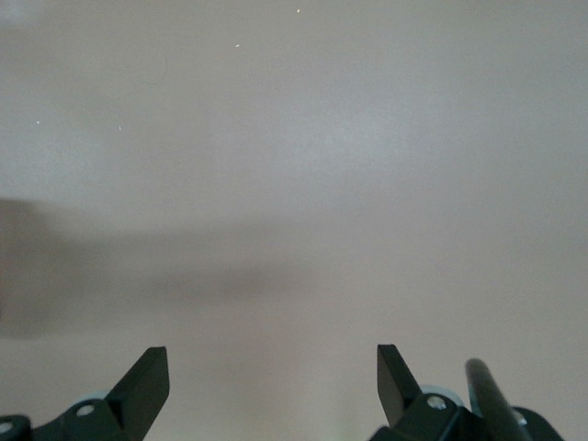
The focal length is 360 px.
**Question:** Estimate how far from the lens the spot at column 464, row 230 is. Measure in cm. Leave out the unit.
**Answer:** 62.5

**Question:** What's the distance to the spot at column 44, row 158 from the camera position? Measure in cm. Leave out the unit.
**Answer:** 60.4

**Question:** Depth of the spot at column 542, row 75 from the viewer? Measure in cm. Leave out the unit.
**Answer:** 59.1

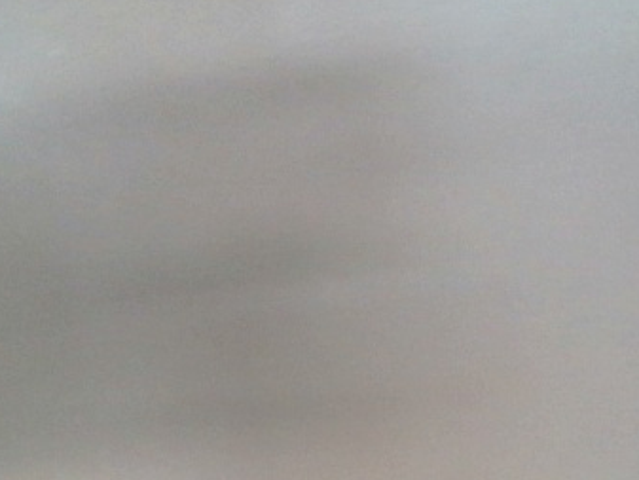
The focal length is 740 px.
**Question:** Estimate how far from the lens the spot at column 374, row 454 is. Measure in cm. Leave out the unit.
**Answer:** 59.0

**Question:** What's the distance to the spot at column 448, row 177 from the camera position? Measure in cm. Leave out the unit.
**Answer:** 52.0

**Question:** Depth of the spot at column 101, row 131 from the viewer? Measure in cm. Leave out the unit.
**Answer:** 54.4

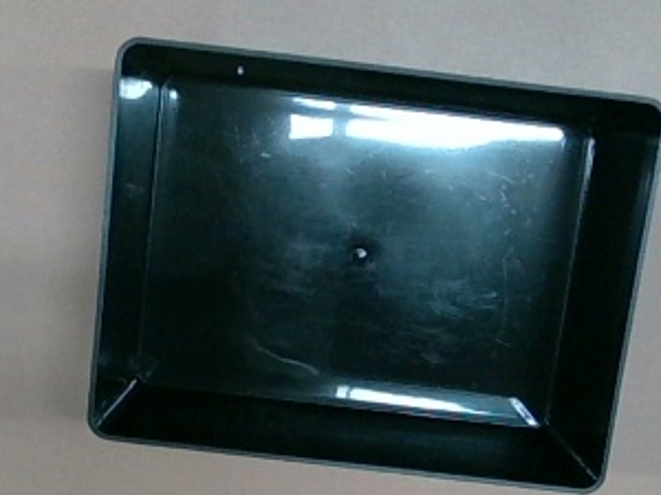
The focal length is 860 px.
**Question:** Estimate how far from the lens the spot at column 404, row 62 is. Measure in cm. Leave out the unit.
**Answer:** 59.7

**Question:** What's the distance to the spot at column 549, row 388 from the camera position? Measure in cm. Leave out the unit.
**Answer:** 61.4

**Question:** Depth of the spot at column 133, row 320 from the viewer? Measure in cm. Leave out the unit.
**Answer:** 59.4

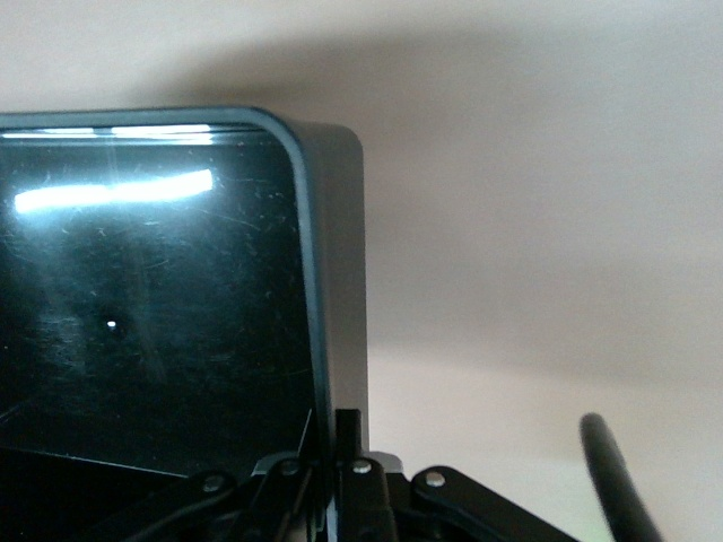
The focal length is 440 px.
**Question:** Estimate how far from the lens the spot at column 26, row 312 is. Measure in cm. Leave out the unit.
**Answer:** 25.8

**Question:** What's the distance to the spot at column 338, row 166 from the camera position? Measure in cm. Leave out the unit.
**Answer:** 14.3

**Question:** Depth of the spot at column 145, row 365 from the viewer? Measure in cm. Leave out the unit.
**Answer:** 26.0

